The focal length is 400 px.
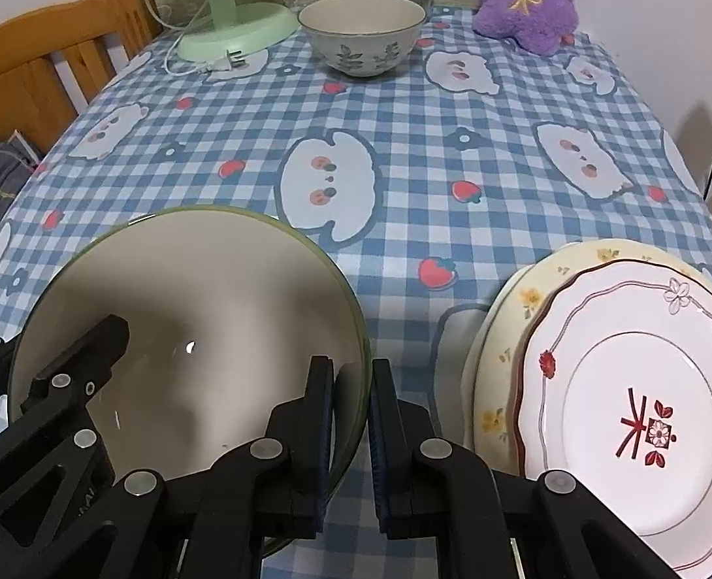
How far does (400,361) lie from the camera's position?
21.8 cm

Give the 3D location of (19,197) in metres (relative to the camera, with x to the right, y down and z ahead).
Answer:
(-0.361, -0.094, 0.312)

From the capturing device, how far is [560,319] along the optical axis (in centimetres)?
17.3

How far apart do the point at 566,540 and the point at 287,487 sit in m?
0.054

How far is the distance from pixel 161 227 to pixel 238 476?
0.346 ft

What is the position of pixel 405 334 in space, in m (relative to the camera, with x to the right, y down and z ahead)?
(0.028, 0.025, 0.226)

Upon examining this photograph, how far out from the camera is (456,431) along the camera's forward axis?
0.196 m

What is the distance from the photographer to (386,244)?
0.260 m

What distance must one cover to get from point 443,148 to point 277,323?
228 millimetres

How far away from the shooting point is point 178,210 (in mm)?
139

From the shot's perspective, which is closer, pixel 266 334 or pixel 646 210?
pixel 266 334

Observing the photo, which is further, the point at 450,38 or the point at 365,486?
the point at 450,38

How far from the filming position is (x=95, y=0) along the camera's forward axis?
1.439 feet

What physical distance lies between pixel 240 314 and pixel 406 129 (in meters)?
0.241

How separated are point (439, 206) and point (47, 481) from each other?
0.884ft

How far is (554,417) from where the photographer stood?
155mm

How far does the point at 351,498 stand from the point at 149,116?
401mm

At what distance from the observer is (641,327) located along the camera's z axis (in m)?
0.187

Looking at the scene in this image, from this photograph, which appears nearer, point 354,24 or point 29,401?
point 29,401

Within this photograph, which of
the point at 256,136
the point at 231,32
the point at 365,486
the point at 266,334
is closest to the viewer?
the point at 266,334

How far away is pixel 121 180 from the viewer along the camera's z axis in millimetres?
309

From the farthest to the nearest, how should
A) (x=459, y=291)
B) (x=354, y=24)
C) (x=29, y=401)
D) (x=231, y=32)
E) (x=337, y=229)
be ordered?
(x=231, y=32)
(x=354, y=24)
(x=337, y=229)
(x=459, y=291)
(x=29, y=401)

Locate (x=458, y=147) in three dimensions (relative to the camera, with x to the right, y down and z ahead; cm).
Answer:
(8.6, -11.7, 31.1)
